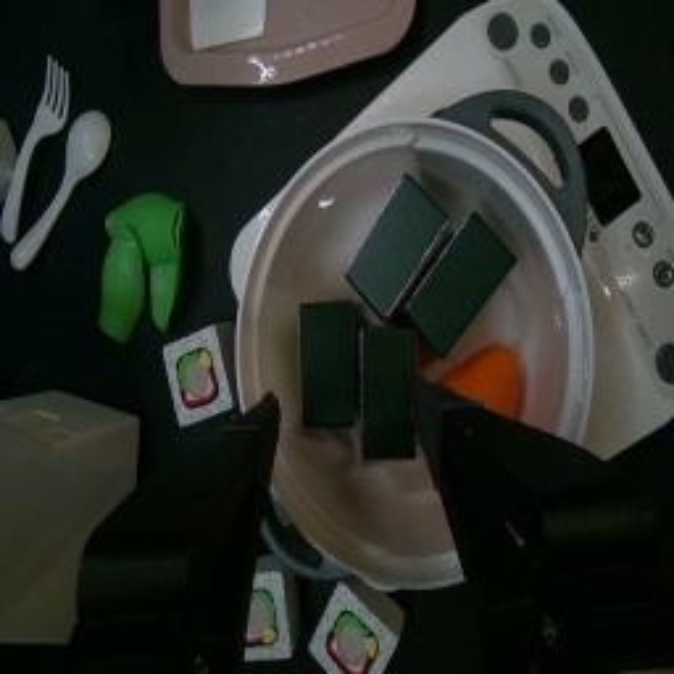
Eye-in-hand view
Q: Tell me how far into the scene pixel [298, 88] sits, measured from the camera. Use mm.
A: Maybe 232 mm.
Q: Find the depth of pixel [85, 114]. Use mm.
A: That's 267 mm.
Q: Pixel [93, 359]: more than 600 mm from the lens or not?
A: no
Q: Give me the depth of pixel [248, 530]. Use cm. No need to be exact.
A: 11 cm from the camera.
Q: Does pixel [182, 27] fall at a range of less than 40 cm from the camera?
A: yes
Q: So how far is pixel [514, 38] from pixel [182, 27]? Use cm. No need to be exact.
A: About 19 cm, straight-line.
